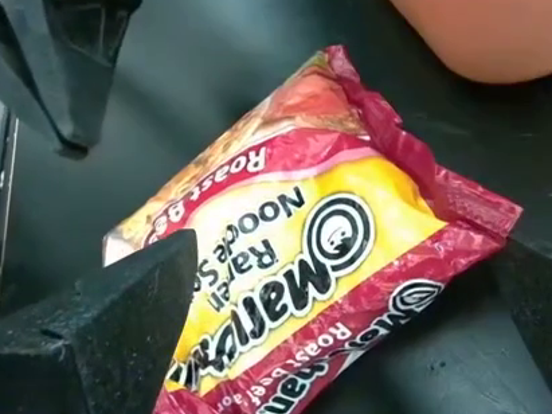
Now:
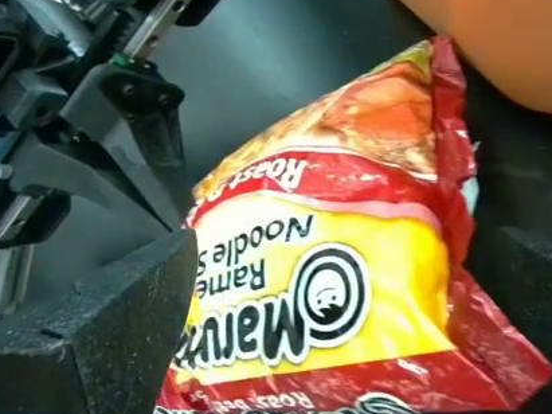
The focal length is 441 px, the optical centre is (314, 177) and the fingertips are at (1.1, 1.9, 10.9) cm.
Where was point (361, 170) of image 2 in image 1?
[319, 134]
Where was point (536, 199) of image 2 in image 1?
[462, 151]
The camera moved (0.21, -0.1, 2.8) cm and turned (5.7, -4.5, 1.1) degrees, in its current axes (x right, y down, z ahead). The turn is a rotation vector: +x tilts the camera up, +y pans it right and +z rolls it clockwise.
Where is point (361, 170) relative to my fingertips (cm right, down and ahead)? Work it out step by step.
Match in image 1: (319, 134)
Lens distortion: small
Without the rotation = (319, 134) rotated by (-5.7, 4.5, -1.1) degrees = (353, 178)
Shift in x = 353 - 361 = -8 px, too small to triangulate
Depth by eye ≈ 12.0 cm
Right of the camera = (x - centre x) * depth / focal length = (361 - 314) * 12.0 / 441 = 1.3 cm
Down from the camera = (y - centre y) * depth / focal length = (170 - 177) * 12.0 / 441 = -0.2 cm
Offset = (right, down, depth) - fingertips = (1.3, -0.2, 12.0) - (1.1, 1.9, 10.9) = (0.2, -2.1, 1.1) cm
Between the fingers? no
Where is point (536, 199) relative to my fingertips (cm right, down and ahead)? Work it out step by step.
Match in image 1: (462, 151)
Lens distortion: small
Without the rotation = (462, 151) rotated by (-5.7, 4.5, -1.1) degrees = (501, 192)
Shift in x = 501 - 536 = -35 px
Pixels from centre = 501 - 314 = 187 px
Depth = (focal length * move right - pixels from centre * move ahead) / shift = (441 * 0.21 - 187 * 2.8) / (-35) = (92.61 - 523.6) / (-35) = -430.99 / (-35) = 12.3 cm
Right of the camera = (x - centre x) * depth / focal length = (536 - 314) * 12.3 / 441 = 6.2 cm
Down from the camera = (y - centre y) * depth / focal length = (199 - 177) * 12.3 / 441 = 0.6 cm
Offset = (right, down, depth) - fingertips = (6.2, 0.6, 12.3) - (1.1, 1.9, 10.9) = (5.1, -1.3, 1.4) cm
Between the fingers? no
